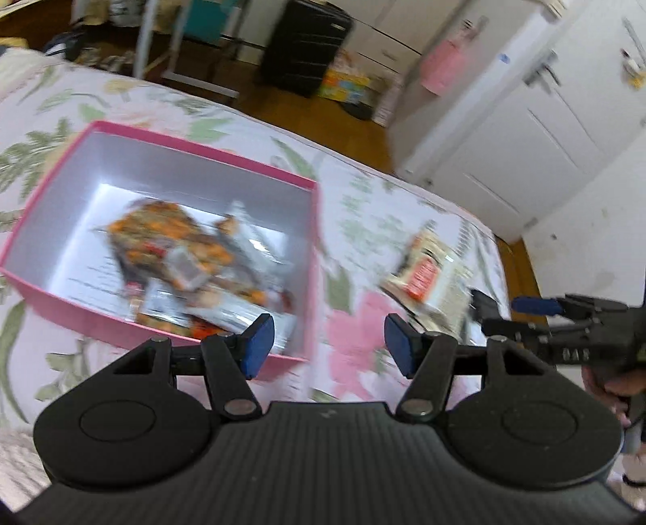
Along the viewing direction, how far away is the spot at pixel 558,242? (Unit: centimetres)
141.7
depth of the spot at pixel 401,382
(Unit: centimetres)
36.7
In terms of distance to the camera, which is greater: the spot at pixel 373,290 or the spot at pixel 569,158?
spot at pixel 569,158
